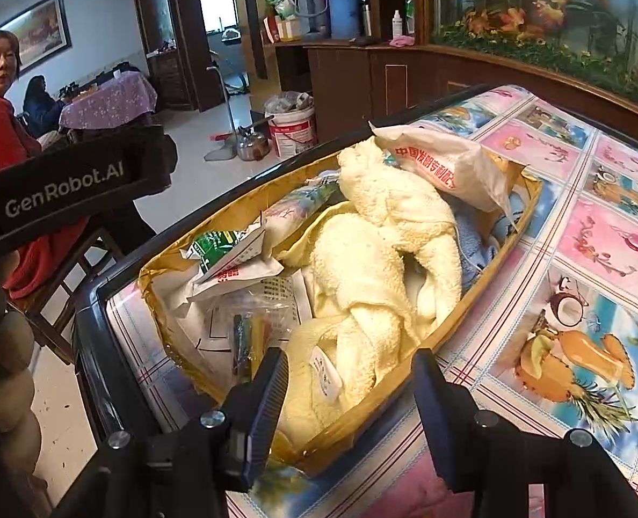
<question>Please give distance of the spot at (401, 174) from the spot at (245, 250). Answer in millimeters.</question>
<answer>Best guess: 111 millimetres.</answer>
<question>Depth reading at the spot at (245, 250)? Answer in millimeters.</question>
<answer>That's 207 millimetres.</answer>
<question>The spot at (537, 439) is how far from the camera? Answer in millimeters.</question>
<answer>I'd estimate 64 millimetres.</answer>
